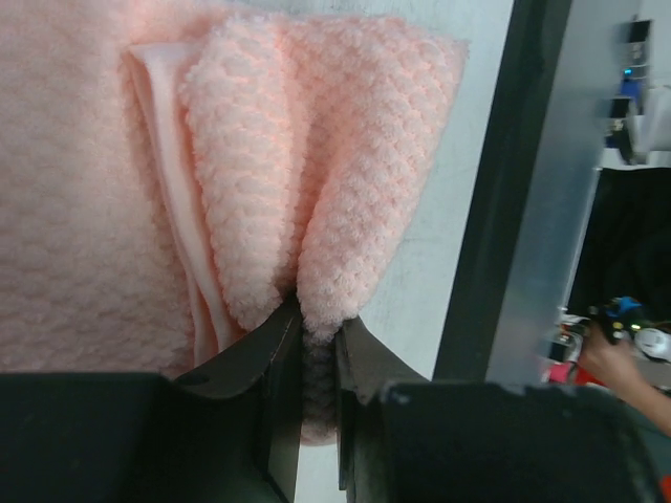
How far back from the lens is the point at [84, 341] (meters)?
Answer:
0.099 meters.
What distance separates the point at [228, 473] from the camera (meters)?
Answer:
0.055 meters.
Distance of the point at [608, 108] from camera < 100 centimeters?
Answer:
Yes.
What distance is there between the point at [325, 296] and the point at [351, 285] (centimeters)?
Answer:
0.8 centimeters.
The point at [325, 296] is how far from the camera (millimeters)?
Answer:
112 millimeters.
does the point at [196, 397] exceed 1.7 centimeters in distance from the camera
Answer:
Yes.
